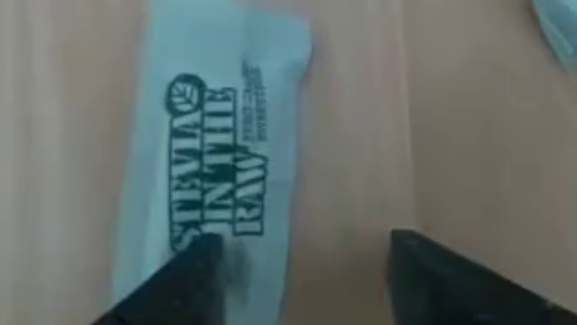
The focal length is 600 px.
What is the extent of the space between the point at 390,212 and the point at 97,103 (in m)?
0.06

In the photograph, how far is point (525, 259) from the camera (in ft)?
0.36

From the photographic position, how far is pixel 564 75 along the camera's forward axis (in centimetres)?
11.3

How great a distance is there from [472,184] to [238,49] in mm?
50

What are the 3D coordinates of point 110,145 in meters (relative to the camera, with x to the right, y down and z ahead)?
(-0.034, -0.003, 0.112)

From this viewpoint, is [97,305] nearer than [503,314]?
No

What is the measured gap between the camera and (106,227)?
111mm

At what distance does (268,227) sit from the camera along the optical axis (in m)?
0.11

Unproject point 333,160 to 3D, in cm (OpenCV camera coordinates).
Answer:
(0.8, 0.0, 11.2)

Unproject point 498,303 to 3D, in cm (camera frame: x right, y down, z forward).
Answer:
(2.6, 1.8, 7.8)

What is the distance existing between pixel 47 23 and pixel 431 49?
0.07 m

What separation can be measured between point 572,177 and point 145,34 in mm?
84

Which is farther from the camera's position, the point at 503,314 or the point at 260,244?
the point at 260,244

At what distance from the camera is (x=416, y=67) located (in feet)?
0.37

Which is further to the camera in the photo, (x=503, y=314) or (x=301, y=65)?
(x=301, y=65)

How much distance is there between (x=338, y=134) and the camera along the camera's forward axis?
11.2 centimetres

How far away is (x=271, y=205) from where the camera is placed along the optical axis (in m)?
0.11

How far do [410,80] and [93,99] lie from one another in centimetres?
6.0

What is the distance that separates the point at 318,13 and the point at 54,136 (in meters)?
0.06

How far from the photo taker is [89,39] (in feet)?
0.38

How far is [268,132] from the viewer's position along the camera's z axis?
0.11 m
